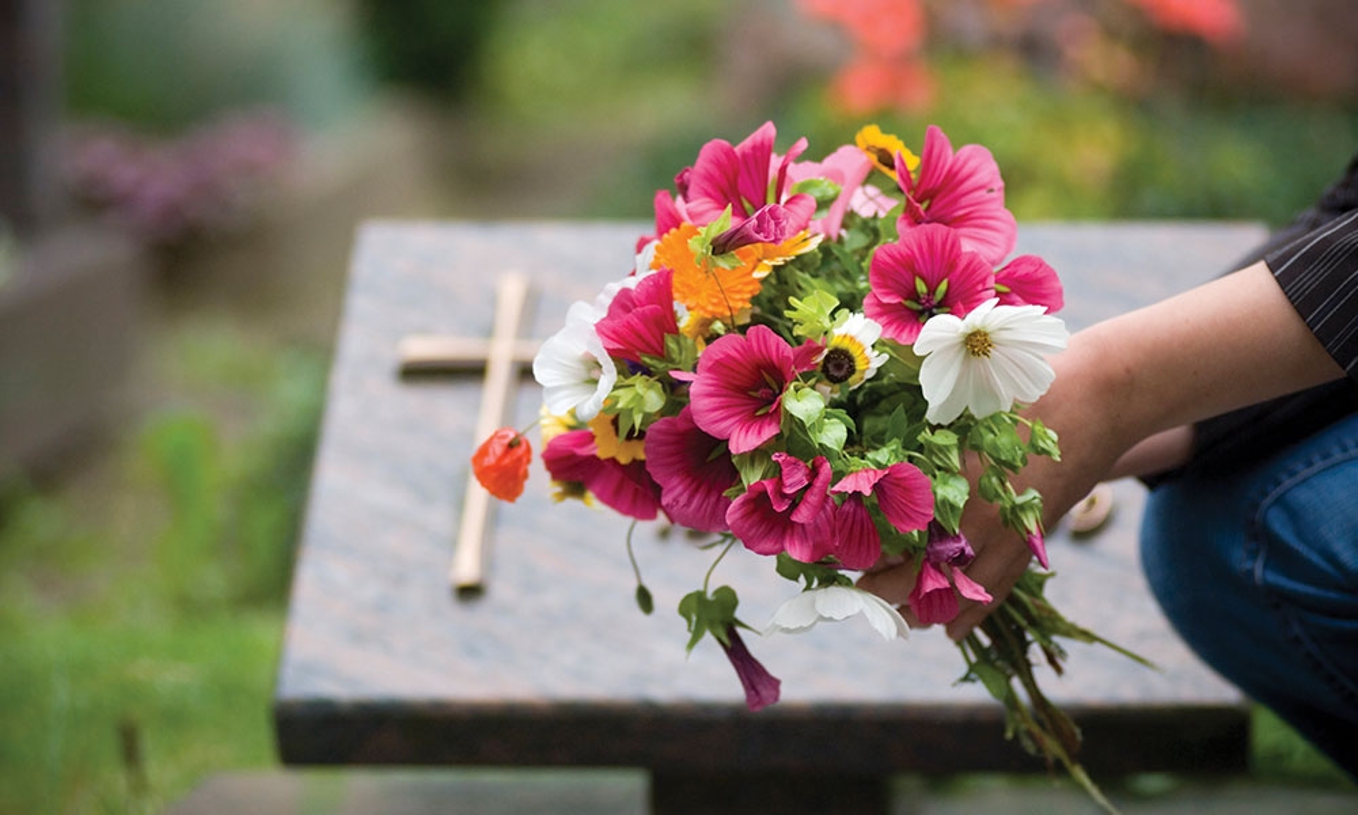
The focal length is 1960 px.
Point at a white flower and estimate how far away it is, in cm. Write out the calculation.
Position in the image: (986, 359)
Endpoints: (920, 385), (1065, 329)
Size in the image = sqrt((1065 - 920)^2 + (385 - 329)^2) = 155 px
True size ≈ 7.0 cm
Depth = focal length * true size / size in the image = 1960 * 7.0 / 155 = 88.5 cm
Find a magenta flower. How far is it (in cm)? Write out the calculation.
Position in the image: (959, 196)
Endpoints: (898, 154), (1012, 250)
Size in the image = sqrt((1012 - 898)^2 + (250 - 154)^2) = 149 px
True size ≈ 7.3 cm
Depth = focal length * true size / size in the image = 1960 * 7.3 / 149 = 96.0 cm
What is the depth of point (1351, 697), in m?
1.070
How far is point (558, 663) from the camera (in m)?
1.255
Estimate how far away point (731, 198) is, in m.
0.961
